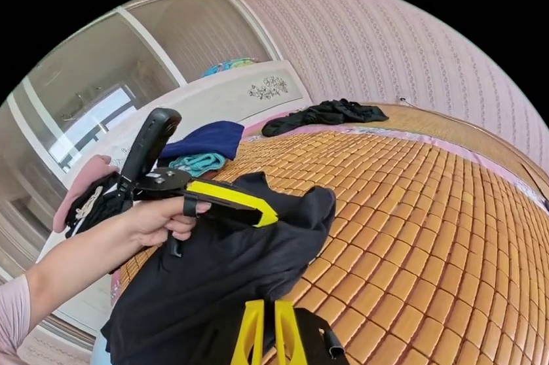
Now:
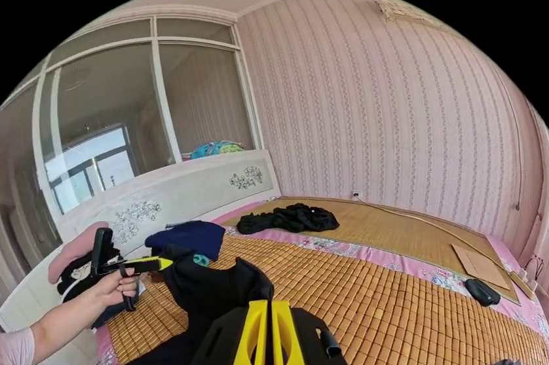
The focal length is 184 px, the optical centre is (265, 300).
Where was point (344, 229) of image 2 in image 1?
[396, 122]
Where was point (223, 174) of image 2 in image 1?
[238, 88]
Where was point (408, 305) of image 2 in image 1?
[500, 197]
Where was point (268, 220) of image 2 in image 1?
[299, 117]
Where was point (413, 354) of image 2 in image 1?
[523, 262]
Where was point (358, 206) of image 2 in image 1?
[407, 108]
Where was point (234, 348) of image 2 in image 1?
on the gripper
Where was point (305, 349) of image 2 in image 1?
on the gripper
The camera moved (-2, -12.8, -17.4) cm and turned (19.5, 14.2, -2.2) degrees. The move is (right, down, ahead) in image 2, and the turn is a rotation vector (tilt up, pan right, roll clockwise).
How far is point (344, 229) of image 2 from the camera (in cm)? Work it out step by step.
Same point in image 1: (396, 122)
Lens distortion: too large to triangulate
Estimated depth ~ 94.1 cm
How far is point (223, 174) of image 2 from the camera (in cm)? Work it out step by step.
Same point in image 1: (238, 88)
Lens distortion: too large to triangulate
Estimated depth ~ 131.1 cm
